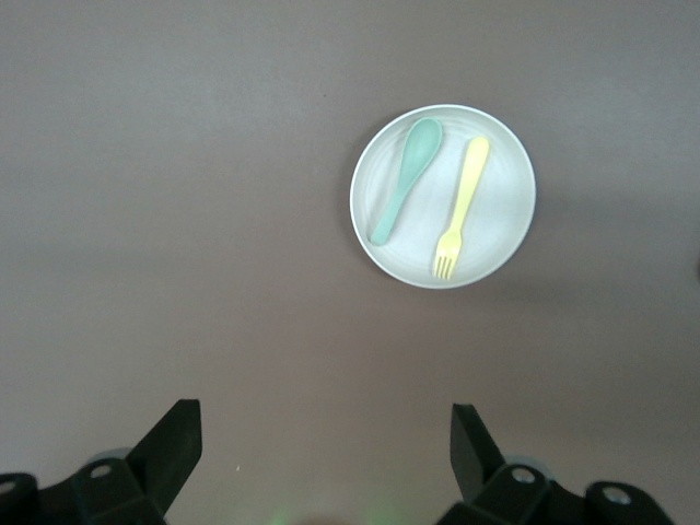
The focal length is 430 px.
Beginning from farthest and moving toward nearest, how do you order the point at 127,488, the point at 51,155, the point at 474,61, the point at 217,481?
the point at 217,481 → the point at 51,155 → the point at 474,61 → the point at 127,488

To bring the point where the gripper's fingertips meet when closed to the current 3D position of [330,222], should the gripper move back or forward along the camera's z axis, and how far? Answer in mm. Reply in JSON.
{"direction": "forward", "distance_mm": 330}

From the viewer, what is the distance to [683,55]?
0.429m

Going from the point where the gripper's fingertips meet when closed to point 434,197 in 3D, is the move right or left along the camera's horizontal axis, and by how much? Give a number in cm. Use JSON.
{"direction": "right", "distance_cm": 10.2}

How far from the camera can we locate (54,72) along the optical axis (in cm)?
46.0

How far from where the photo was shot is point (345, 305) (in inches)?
20.52

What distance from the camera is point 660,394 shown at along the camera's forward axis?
531mm

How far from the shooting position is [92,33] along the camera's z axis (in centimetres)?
44.7

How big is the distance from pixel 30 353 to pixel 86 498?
59.5cm

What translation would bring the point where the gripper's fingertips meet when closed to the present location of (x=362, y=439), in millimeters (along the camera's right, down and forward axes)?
(23, 170, 407)

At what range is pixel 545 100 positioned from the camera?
1.466ft

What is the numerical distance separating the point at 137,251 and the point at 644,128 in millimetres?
592

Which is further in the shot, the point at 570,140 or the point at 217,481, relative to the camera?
the point at 217,481

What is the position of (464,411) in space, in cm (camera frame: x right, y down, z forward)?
(3.7, 4.8, 14.0)

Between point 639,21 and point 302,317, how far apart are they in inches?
18.86

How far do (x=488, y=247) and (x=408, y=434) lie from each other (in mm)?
272

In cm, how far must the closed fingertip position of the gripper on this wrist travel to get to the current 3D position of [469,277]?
36.0

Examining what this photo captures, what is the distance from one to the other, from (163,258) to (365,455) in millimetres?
371

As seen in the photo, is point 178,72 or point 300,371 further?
point 300,371

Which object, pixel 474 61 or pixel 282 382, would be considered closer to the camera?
pixel 474 61

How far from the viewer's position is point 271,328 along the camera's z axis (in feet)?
1.751

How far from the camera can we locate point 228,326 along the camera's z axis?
0.536 meters

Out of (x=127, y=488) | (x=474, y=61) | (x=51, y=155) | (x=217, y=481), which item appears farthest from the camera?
(x=217, y=481)

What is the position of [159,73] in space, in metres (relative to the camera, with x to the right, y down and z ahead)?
(-0.211, -0.210, 0.456)

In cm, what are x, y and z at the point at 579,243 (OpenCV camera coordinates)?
(26.1, -2.8, 48.7)

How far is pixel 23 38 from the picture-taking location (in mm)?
452

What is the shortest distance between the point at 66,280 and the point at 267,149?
308 millimetres
